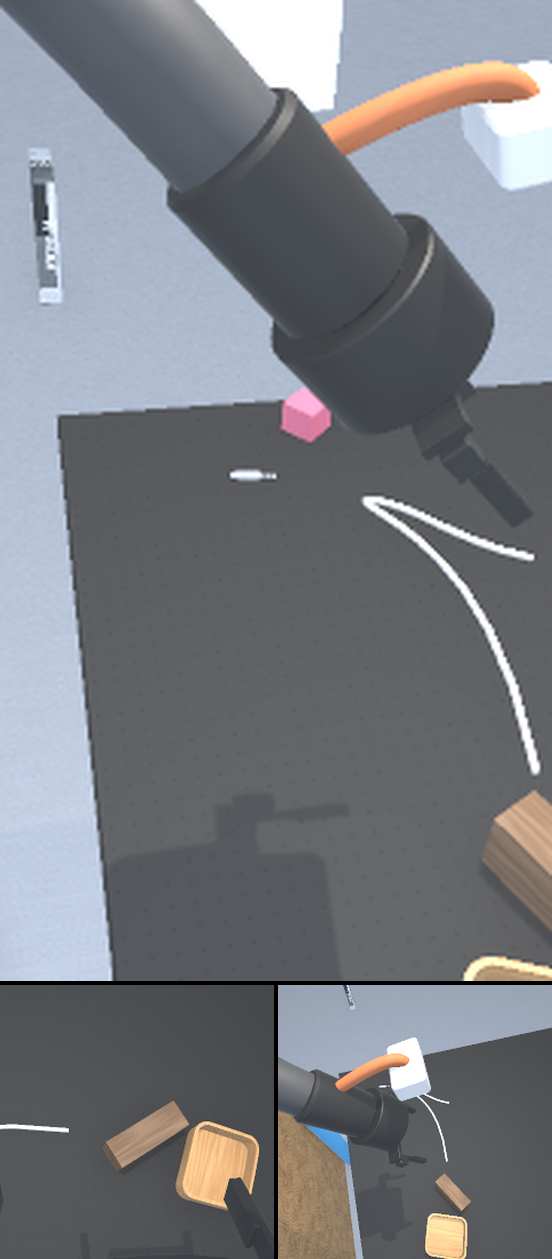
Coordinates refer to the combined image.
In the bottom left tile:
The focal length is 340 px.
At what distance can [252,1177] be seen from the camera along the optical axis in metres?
0.410

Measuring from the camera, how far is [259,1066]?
0.484m

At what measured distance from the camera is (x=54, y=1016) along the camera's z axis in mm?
441

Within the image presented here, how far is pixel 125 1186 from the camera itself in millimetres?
405

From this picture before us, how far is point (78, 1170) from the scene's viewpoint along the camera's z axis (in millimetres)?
398

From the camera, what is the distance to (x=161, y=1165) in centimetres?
41.9
